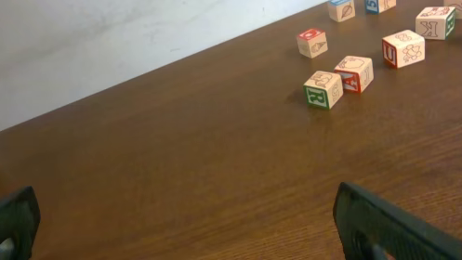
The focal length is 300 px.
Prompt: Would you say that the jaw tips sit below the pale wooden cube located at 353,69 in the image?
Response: yes

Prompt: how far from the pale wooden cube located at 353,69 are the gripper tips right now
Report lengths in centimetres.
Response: 31.5 cm

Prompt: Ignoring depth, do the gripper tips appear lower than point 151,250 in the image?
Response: no

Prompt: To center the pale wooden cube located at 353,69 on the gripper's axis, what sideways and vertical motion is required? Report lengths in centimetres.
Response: 18.7 cm to the right, then 5.3 cm down

